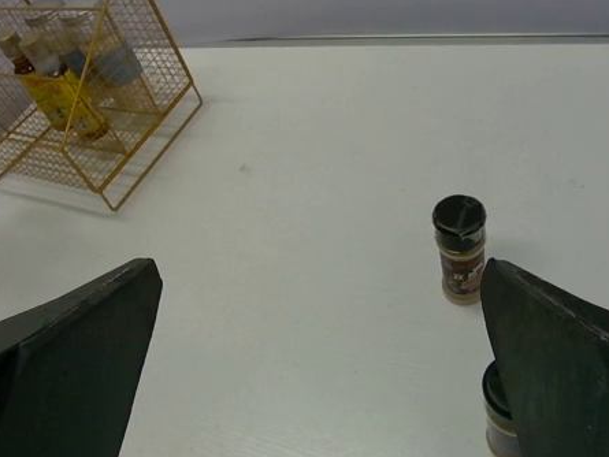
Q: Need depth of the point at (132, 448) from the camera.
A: I'd estimate 47.9 centimeters.
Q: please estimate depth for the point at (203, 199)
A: I'd say 65.2 centimeters.
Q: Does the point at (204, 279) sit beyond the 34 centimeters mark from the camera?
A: Yes
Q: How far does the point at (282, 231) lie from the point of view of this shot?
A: It's roughly 58.7 centimeters from the lens.
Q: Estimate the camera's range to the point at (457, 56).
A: Around 69.1 centimeters.
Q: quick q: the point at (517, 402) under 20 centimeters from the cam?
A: Yes
